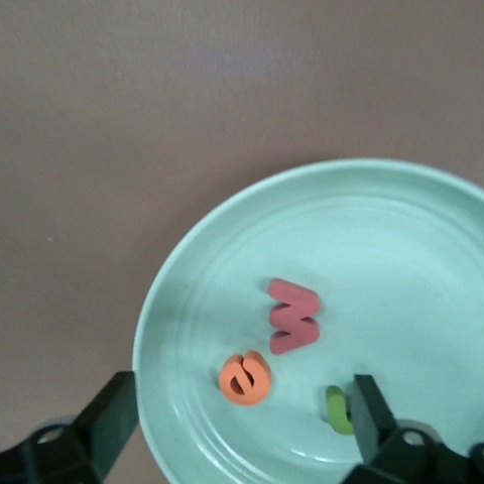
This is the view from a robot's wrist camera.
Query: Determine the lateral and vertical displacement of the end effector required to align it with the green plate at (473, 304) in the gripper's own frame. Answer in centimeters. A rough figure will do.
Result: Shift 11 centimeters right and 3 centimeters up.
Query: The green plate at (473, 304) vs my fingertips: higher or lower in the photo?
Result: The green plate at (473, 304) is higher in the photo.
